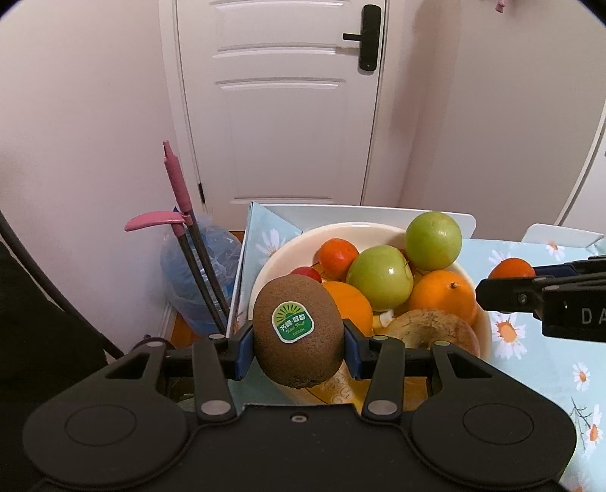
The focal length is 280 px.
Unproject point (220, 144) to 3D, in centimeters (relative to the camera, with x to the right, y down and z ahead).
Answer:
(-34.0, -50.3, 110.4)

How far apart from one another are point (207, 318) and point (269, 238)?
0.731 metres

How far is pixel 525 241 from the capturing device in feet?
1.054

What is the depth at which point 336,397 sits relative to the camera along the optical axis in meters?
0.189

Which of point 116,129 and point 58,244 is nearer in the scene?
point 58,244

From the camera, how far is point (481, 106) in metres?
0.581

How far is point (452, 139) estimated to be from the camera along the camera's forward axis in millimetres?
778

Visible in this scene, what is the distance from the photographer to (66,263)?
0.481m

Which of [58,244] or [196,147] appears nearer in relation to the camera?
[58,244]

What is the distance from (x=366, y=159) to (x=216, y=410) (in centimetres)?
124.9

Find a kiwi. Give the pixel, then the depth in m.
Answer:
(297, 331), 0.126 m

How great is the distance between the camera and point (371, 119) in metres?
1.026

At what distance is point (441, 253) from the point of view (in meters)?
0.216

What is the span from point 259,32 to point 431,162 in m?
0.815

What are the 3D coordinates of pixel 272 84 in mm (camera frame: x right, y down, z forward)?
(-104, -680, 925)

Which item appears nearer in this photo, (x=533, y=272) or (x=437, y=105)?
(x=533, y=272)

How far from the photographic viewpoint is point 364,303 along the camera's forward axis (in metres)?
0.200

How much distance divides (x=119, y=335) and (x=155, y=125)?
736mm
